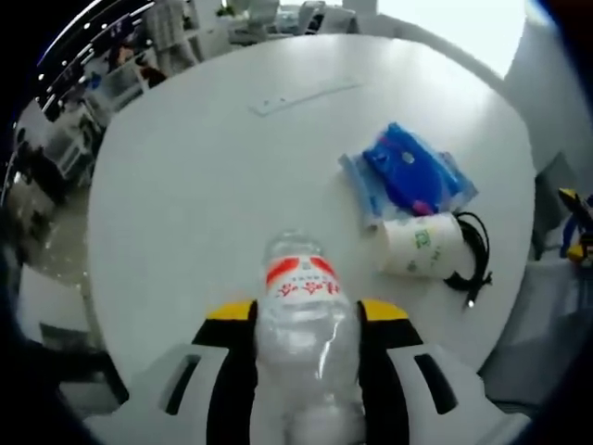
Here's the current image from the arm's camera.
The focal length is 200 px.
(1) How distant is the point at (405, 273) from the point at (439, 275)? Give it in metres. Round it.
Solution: 0.04 m
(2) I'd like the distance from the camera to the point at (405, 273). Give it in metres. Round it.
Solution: 0.17 m
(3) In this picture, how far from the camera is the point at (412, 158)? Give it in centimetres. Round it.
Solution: 22 cm
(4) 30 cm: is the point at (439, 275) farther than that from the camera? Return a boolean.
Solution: false
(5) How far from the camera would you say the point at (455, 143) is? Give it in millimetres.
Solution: 311 mm
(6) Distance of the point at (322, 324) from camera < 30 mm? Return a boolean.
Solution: false
